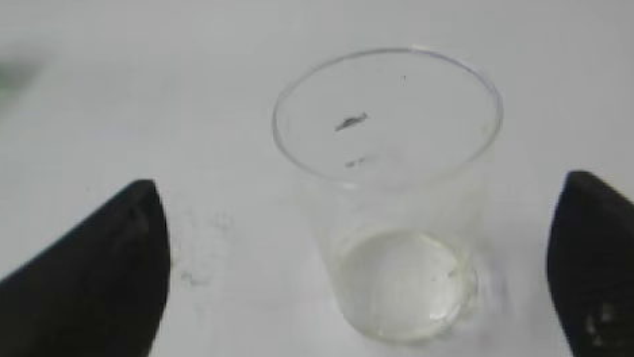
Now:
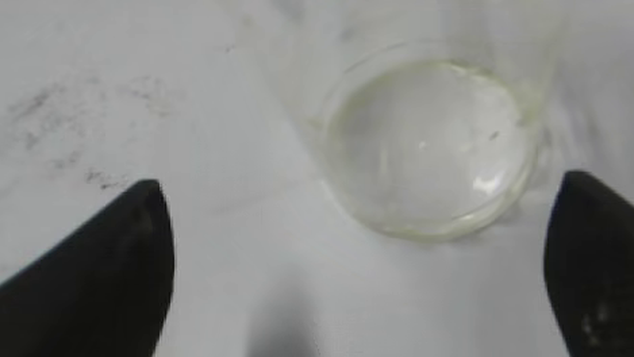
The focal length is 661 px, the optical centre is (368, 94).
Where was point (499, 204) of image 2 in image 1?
[439, 326]
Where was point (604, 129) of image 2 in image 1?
[511, 287]
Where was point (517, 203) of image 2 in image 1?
[451, 327]
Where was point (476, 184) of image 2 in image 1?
[428, 310]
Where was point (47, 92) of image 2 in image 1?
hidden
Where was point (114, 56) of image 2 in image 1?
[204, 197]
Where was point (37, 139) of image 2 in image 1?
hidden
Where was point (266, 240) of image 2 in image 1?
[294, 330]
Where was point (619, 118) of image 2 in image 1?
[521, 281]
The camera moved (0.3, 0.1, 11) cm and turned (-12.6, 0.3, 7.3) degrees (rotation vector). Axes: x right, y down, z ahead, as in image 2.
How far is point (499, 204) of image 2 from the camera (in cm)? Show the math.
In image 1: (439, 326)
Lens distortion: small
Corrected for the turn = (439, 326) rotated by (12.6, -0.3, -7.3) degrees = (451, 162)
Disparity in x = 451 - 499 = -48 px
Pixels from centre = 451 - 368 = 83 px
Depth = (focal length × move right - pixels from centre × move ahead) / disparity = (661 × 0.3 - 83 × 11) / (-48) = (198.3 - 913) / (-48) = -714.7 / (-48) = 14.9 cm
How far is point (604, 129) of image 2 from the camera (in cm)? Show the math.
In image 1: (511, 287)
Lens distortion: small
Corrected for the turn = (511, 287) rotated by (12.6, -0.3, -7.3) degrees = (516, 118)
Disparity in x = 516 - 604 = -88 px
Pixels from centre = 516 - 368 = 148 px
Depth = (focal length × move right - pixels from centre × move ahead) / disparity = (661 × 0.3 - 148 × 11) / (-88) = (198.3 - 1628) / (-88) = -1429.7 / (-88) = 16.2 cm
